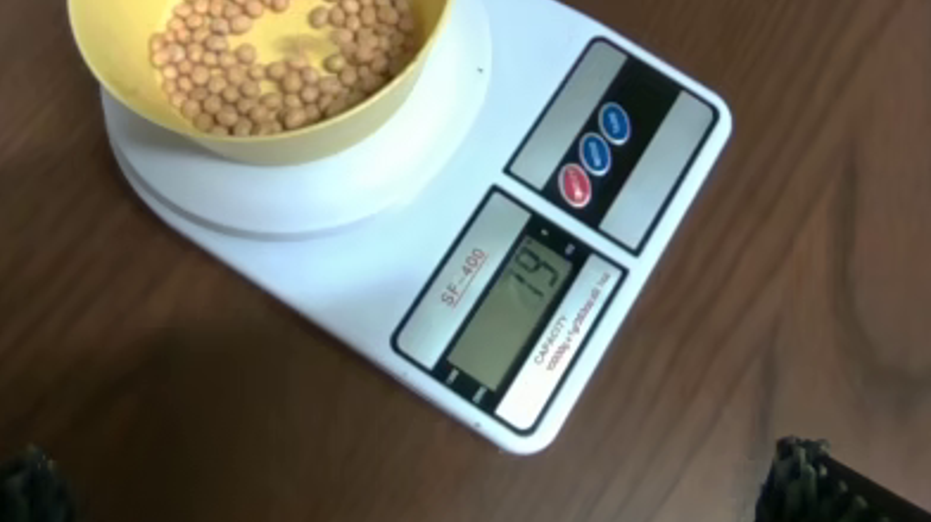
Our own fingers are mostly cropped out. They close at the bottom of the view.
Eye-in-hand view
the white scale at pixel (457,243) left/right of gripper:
right
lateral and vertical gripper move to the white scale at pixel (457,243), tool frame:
right: 13 mm, down: 50 mm
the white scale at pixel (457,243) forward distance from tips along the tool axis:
163 mm
